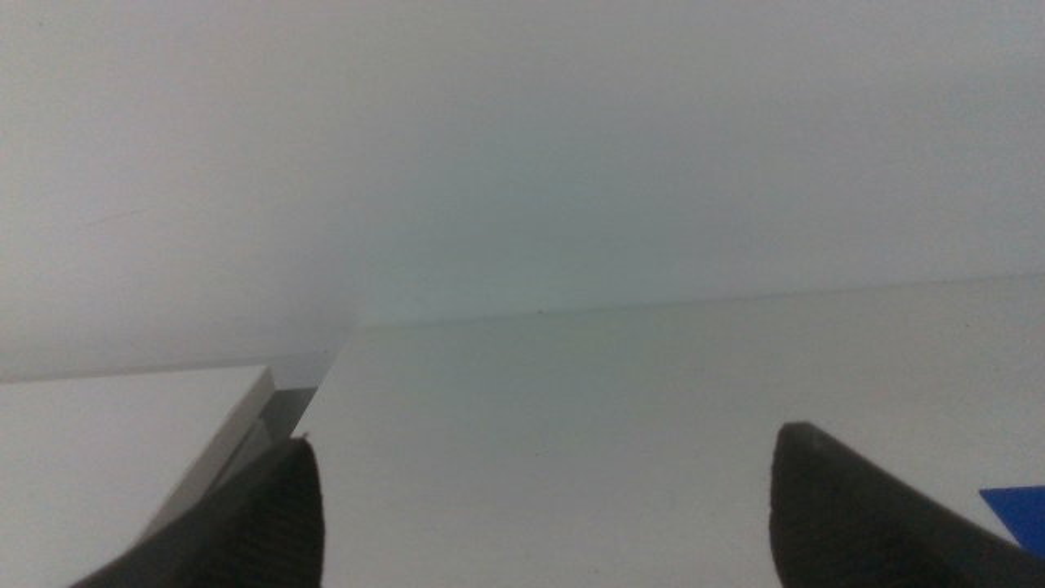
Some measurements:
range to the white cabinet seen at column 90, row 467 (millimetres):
504
